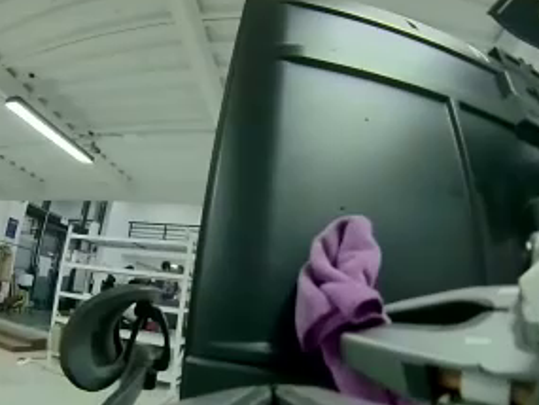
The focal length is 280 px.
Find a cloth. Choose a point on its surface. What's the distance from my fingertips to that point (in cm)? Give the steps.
Where the fingertips would meet: pixel (280, 377), depth: about 11.0 cm
Cloth: pixel (337, 282), depth: about 17.6 cm
Ahead = object depth - fingertip depth = 17.6 - 11.0 = 6.6 cm
Right of the fingertips: about 4.0 cm
Down from the fingertips: about -3.0 cm
Distance = sqrt(ahead^2 + right^2 + down^2) = sqrt(6.6^2 + 4.0^2 + (-3.0)^2) = 8.3 cm
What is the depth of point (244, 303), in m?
0.228
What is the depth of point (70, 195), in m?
3.908
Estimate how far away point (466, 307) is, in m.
0.145
